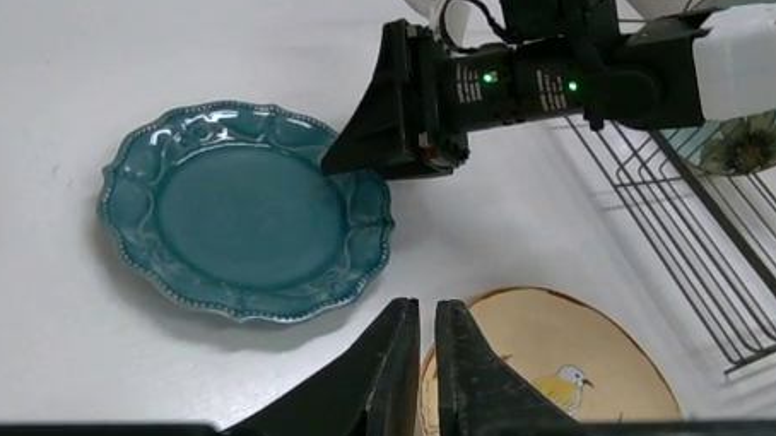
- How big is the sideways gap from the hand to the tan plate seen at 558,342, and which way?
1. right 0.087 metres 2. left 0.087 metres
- 1.
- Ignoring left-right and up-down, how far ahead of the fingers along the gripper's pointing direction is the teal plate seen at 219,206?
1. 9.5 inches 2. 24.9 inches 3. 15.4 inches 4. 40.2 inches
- 1.
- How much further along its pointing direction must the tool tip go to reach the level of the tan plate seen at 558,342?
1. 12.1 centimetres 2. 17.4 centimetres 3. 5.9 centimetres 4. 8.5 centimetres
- 2.
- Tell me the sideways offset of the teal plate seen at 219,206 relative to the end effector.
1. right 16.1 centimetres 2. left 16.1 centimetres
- 2.
